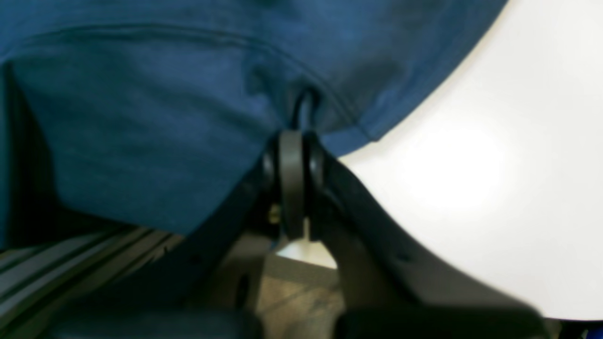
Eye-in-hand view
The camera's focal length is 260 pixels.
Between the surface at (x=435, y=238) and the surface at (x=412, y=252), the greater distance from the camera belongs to the surface at (x=435, y=238).
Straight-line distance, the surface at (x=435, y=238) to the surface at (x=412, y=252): 0.08 m.
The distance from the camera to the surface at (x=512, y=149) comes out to 0.11 m.
